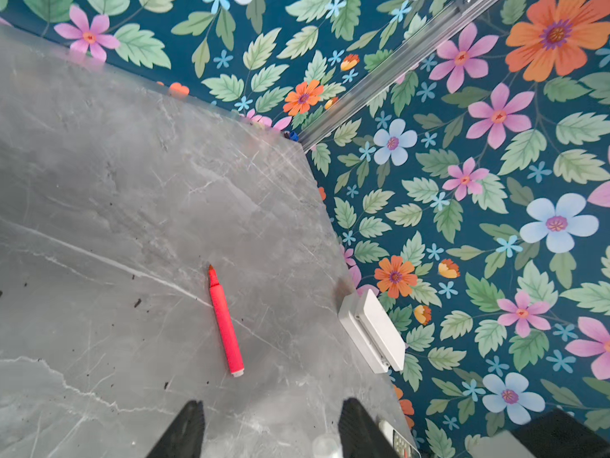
is the red pen located at column 217, row 290 more right than the gripper fingers
(Y/N) -> N
How much more must the gripper move forward for its fingers to be level with the red pen located at column 217, row 290, in cm? Tell me briefly. -> About 21.6 centimeters, forward only.
